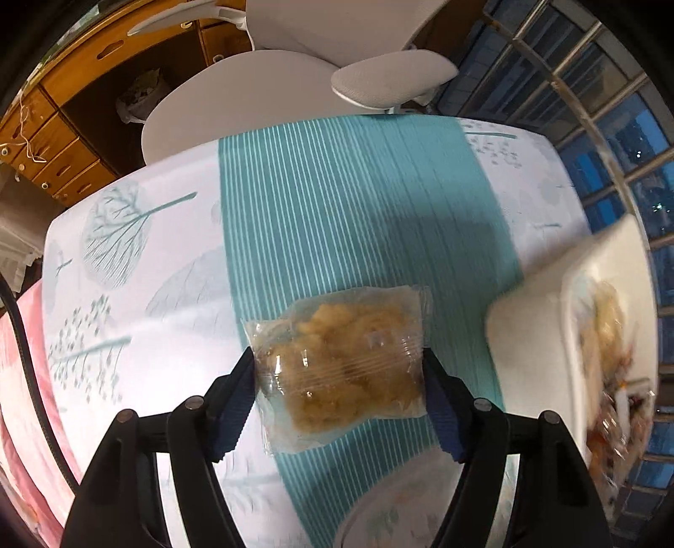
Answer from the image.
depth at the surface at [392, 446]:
14 cm
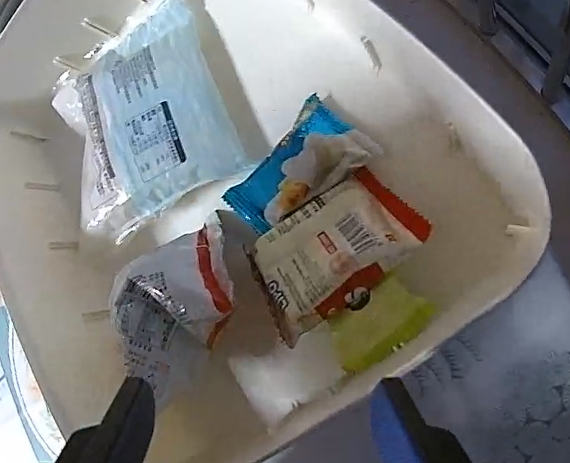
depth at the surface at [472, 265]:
21 cm
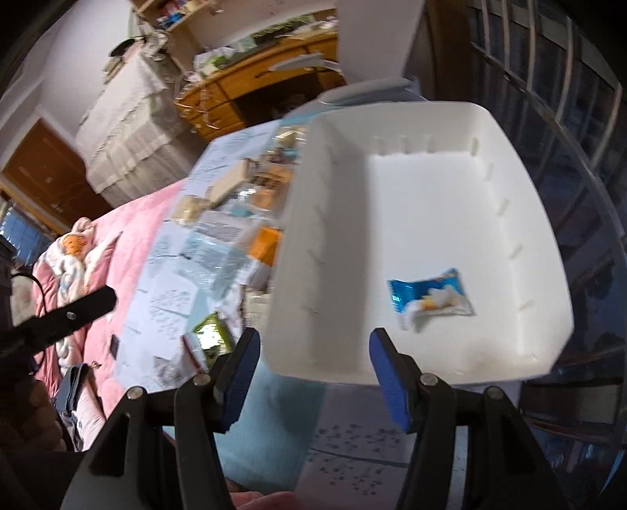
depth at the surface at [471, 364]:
19 cm
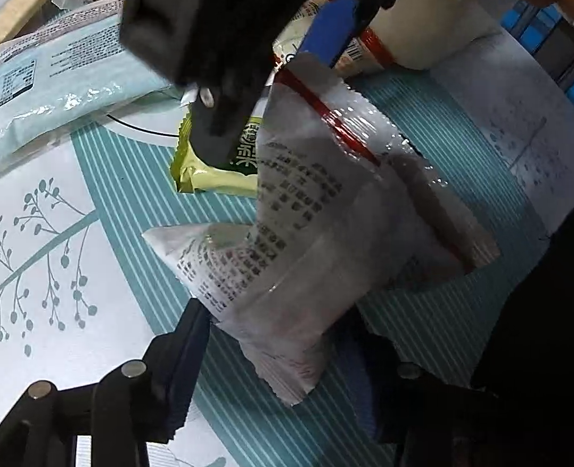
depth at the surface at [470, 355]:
14 cm
